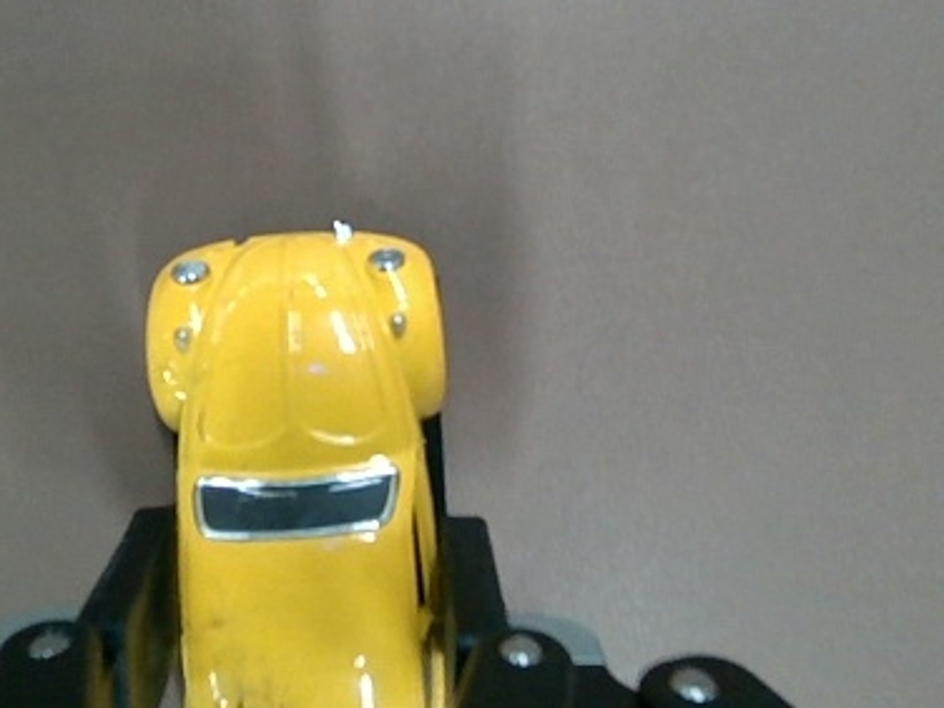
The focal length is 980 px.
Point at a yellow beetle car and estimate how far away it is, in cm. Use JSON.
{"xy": [292, 347], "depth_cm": 13.6}
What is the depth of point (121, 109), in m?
0.17
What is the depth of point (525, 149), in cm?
16.9
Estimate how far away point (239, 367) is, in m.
0.14
